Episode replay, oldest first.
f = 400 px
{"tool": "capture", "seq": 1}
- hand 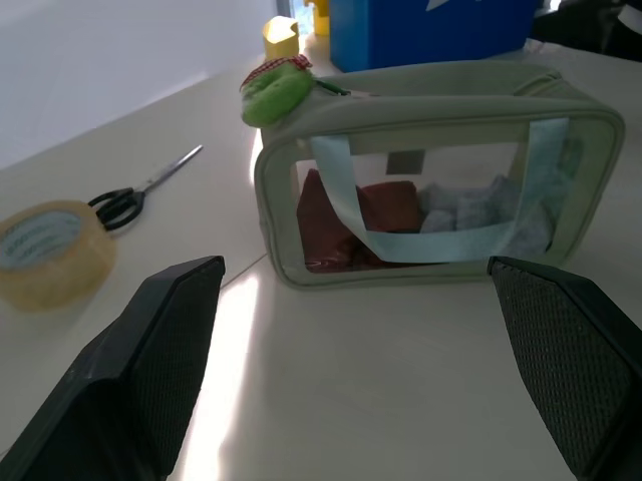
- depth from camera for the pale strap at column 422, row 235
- 0.299 metres
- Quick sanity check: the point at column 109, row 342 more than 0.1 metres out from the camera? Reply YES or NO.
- NO
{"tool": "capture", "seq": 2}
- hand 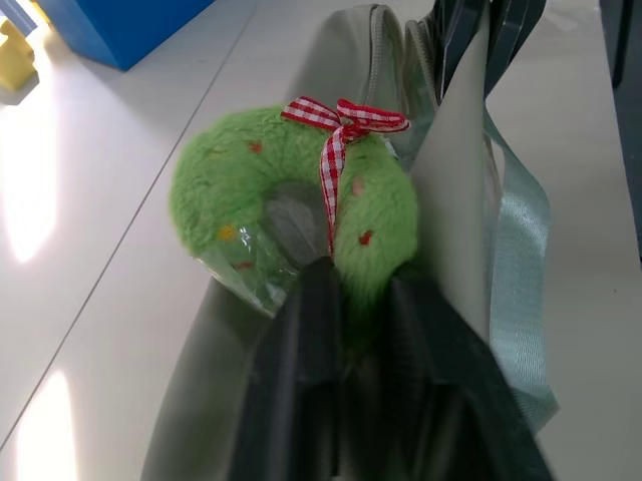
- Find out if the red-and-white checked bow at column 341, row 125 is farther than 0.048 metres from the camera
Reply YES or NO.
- YES
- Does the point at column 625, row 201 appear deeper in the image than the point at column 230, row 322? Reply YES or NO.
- YES
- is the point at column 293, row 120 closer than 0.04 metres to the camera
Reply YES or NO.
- NO
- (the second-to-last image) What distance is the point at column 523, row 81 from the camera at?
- 0.286 metres
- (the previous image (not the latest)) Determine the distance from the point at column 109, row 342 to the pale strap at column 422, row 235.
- 0.261 metres
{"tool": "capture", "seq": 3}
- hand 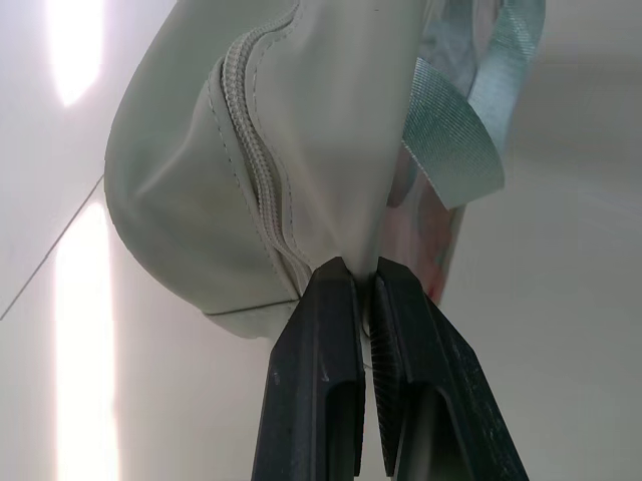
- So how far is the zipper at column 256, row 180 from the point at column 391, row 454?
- 0.064 metres
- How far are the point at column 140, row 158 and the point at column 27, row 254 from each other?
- 0.257 metres
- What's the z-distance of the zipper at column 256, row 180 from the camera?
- 0.094 metres
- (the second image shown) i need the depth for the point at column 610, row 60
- 0.337 metres
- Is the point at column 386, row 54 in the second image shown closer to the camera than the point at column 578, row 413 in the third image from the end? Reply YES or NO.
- NO
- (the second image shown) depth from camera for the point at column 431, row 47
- 0.148 metres
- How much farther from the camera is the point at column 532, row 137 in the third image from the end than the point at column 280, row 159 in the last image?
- 0.159 metres
